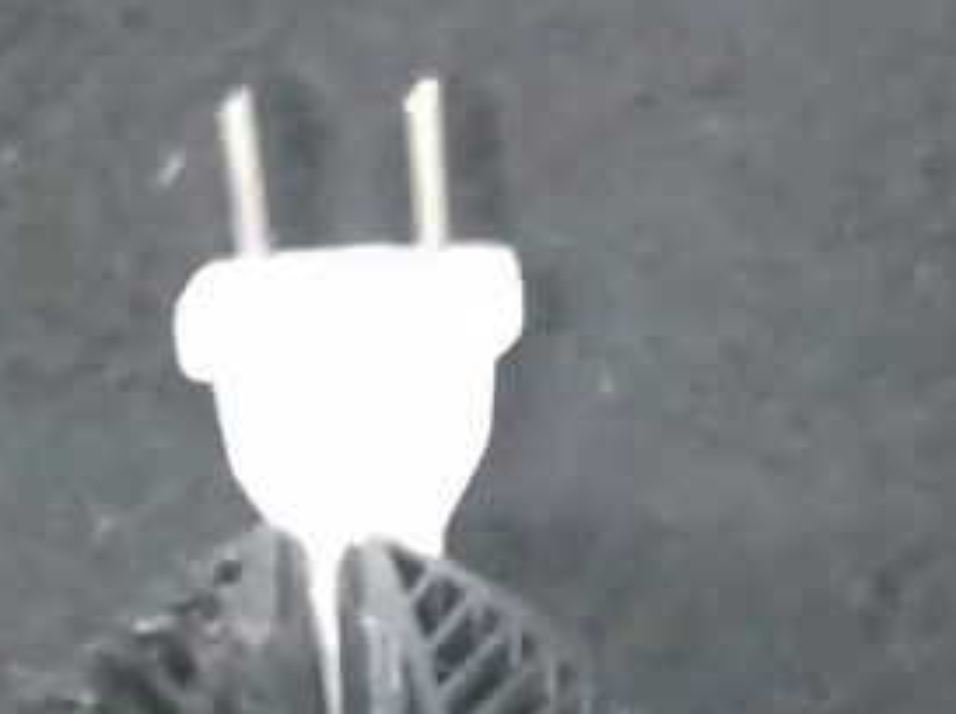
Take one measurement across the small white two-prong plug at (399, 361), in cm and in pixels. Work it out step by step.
Physical span ≈ 2.4 cm
Edge pixels: (222, 436), (519, 312)
Span in the image = √((519 − 222)² + (436 − 312)²) = 322 px
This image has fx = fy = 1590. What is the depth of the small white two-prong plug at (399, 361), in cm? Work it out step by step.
Distance = focal length × physical span / span in the image = 1590 × 2.4 / 322 = 11.9 cm
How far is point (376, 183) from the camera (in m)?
0.121
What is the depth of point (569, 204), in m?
0.123
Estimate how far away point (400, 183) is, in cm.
12.1
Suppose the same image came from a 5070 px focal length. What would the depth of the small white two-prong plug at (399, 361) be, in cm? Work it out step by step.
Distance = focal length × physical span / span in the image = 5070 × 2.4 / 322 = 37.8 cm
